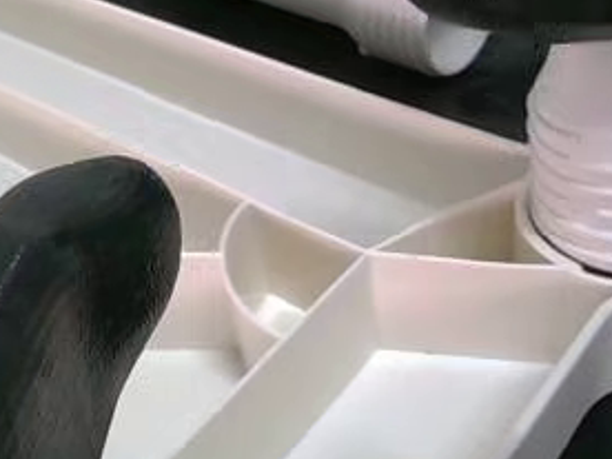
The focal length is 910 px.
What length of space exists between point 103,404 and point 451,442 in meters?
0.119

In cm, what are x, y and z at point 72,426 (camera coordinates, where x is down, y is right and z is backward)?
(1.6, -1.9, -7.6)

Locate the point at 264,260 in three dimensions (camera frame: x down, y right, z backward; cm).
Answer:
(0.7, -1.0, -22.8)

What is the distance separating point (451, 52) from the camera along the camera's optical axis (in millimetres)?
296

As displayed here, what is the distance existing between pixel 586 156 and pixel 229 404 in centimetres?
9.0

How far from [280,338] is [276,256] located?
38 mm

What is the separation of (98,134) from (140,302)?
199 mm

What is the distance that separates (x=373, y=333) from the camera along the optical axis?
211 millimetres

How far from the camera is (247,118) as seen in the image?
0.919 ft

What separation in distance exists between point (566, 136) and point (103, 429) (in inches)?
5.20

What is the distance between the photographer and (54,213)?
81 millimetres

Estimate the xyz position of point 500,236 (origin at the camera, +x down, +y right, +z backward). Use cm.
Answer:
(0.2, 4.9, -22.4)

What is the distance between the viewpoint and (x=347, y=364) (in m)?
0.206

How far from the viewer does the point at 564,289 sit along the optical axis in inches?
7.70

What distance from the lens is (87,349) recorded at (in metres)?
0.079

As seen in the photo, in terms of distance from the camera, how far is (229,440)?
0.602 ft

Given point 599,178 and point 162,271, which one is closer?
point 162,271

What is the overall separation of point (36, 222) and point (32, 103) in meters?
0.223

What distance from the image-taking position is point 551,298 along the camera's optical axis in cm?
19.7
